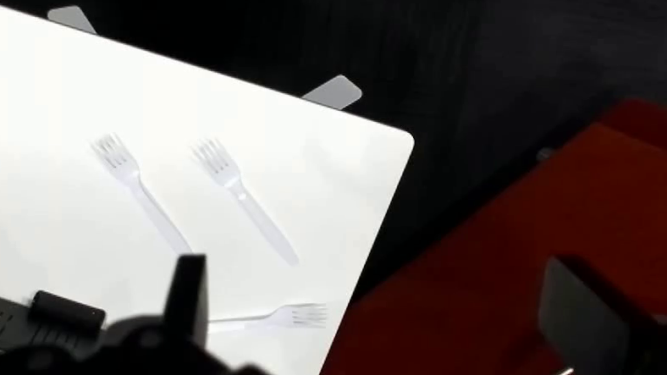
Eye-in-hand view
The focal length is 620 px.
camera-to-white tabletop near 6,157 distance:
556 millimeters
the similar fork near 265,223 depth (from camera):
622 millimeters
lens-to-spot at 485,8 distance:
1262 millimeters
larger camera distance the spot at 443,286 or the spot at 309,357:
the spot at 443,286
